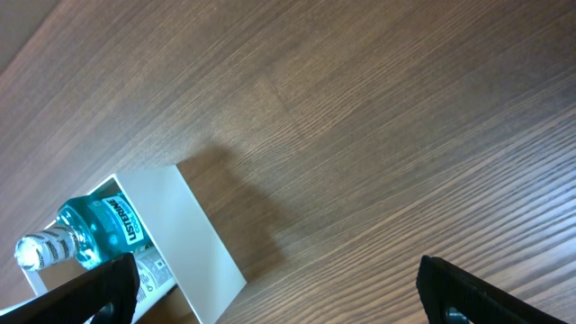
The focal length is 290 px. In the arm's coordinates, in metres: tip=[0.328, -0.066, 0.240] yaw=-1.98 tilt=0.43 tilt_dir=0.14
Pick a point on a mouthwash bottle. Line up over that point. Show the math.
Mouthwash bottle: at (96, 232)
Spot straight below the gripper: (336, 178)
Offset right in the picture ≈ -0.212 m
Offset up in the picture ≈ -0.044 m
Picture right, in the arm's axes = (cos(yaw), sin(yaw)) = (cos(-1.98), sin(-1.98)) = (-0.398, -0.917)
Picture up, in the arm's axes = (-sin(yaw), cos(yaw)) = (0.917, -0.398)
Move = offset right × picture right + offset up × picture up = -0.212 × (-0.398, -0.917) + (-0.044) × (0.917, -0.398) = (0.044, 0.212) m
Target = tip + move = (0.328, -0.066) + (0.044, 0.212) = (0.372, 0.146) m
Distance to move = √(0.044² + 0.212²) = 0.217 m
Lined up already (within 0.02 m)? 0.217 ≥ 0.02, so no
